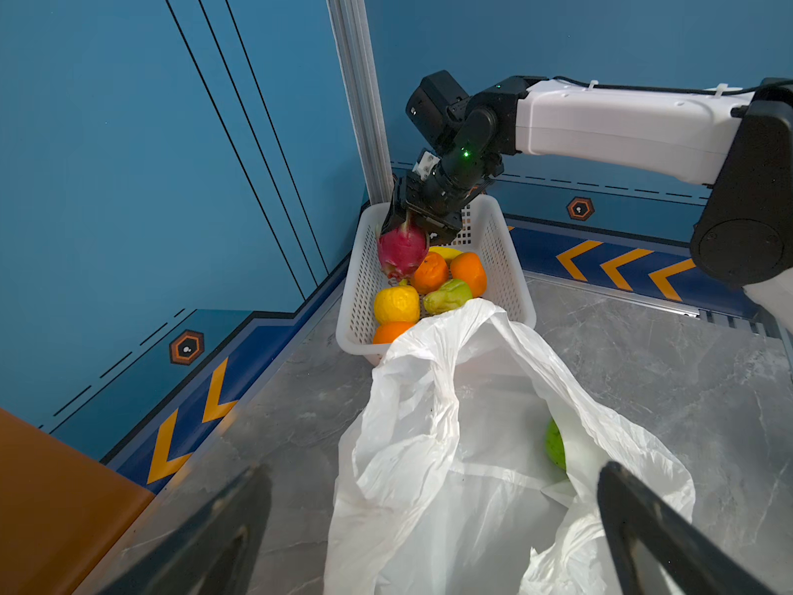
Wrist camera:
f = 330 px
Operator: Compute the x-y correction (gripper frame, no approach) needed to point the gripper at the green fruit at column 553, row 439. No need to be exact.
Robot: 0.14 metres right and 0.23 metres down.
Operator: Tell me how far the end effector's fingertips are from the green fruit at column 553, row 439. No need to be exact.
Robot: Approximately 0.34 metres.
